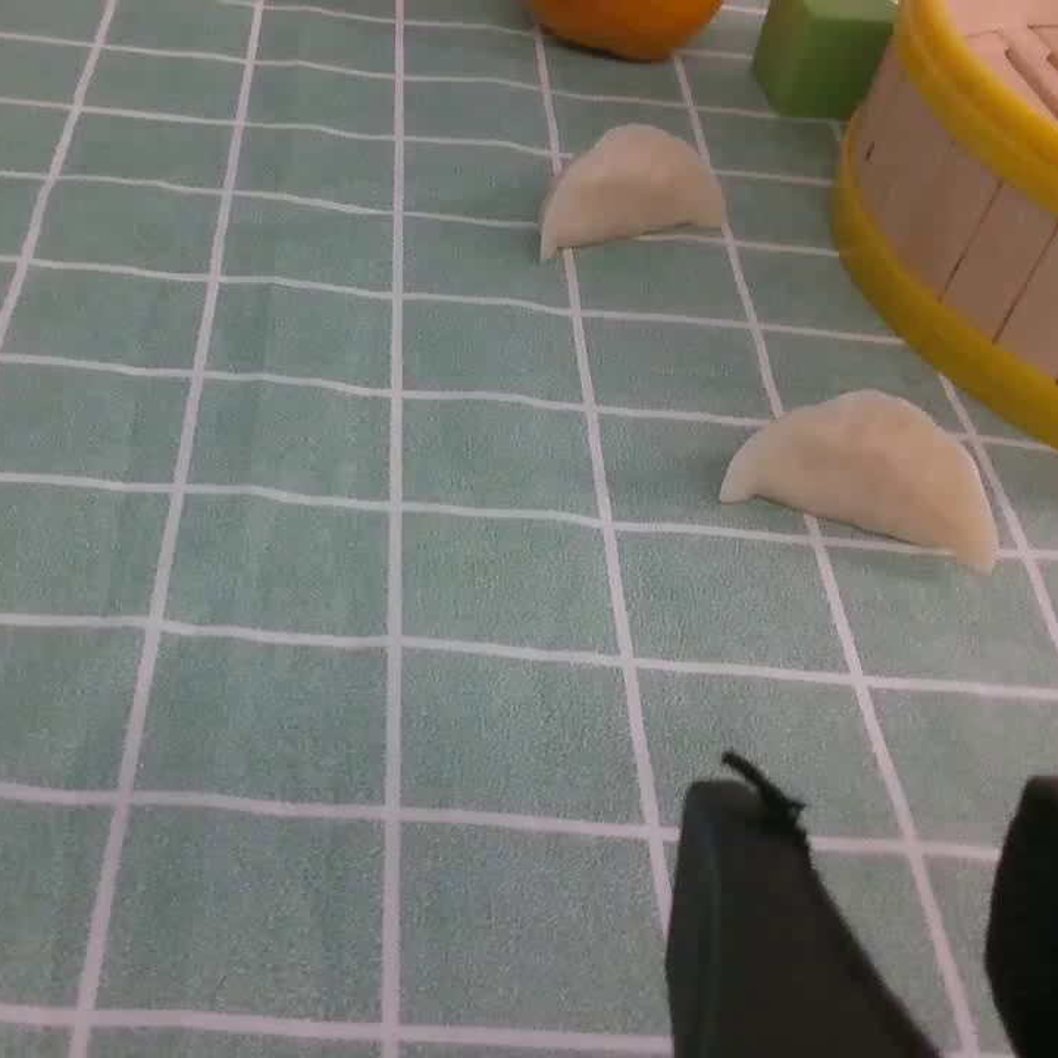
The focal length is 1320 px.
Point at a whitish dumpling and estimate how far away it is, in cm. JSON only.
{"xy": [848, 460], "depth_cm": 29.0}
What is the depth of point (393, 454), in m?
0.297
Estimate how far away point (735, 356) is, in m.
0.338
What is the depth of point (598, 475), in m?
0.300
